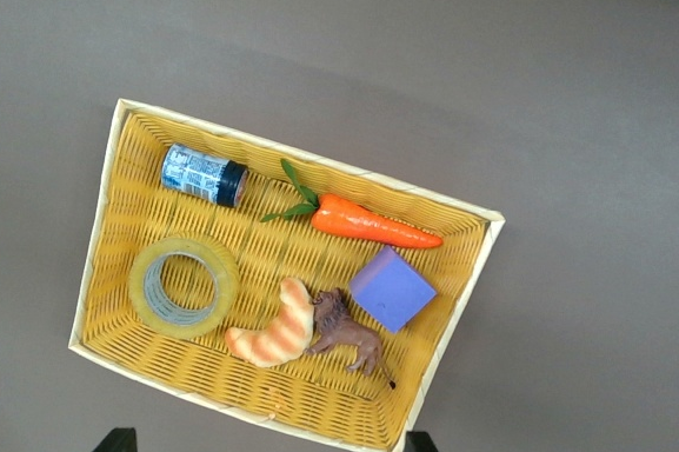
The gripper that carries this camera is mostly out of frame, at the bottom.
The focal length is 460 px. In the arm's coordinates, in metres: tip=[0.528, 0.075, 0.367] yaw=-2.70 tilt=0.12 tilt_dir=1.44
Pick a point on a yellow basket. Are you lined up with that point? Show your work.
Yellow basket: at (308, 398)
Spot straight below the gripper: (314, 258)
Error right in the picture ≈ -0.006 m
Error up in the picture ≈ -0.163 m
Picture right, in the arm's axes = (cos(yaw), sin(yaw)) = (cos(-2.70), sin(-2.70)) = (-0.904, -0.427)
Picture up, in the arm's axes = (-sin(yaw), cos(yaw)) = (0.427, -0.904)
Move = error right × picture right + error up × picture up = -0.006 × (-0.904, -0.427) + (-0.163) × (0.427, -0.904) = (-0.064, 0.150) m
Target = tip + move = (0.528, 0.075) + (-0.064, 0.150) = (0.464, 0.225) m
Distance to move = √((-0.064)² + 0.150²) = 0.163 m
Lined up (within 0.02 m)? 0.163 ≥ 0.02, so no
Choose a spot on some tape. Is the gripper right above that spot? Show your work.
Tape: at (178, 321)
Spot straight below the gripper: (314, 258)
Error right in the picture ≈ -0.149 m
Error up in the picture ≈ -0.065 m
Picture right, in the arm's axes = (cos(yaw), sin(yaw)) = (cos(-2.70), sin(-2.70)) = (-0.904, -0.427)
Picture up, in the arm's axes = (-sin(yaw), cos(yaw)) = (0.427, -0.904)
Move = error right × picture right + error up × picture up = -0.149 × (-0.904, -0.427) + (-0.065) × (0.427, -0.904) = (0.107, 0.122) m
Target = tip + move = (0.528, 0.075) + (0.107, 0.122) = (0.635, 0.197) m
Distance to move = √(0.107² + 0.122²) = 0.162 m
Lined up (within 0.02 m)? 0.162 ≥ 0.02, so no
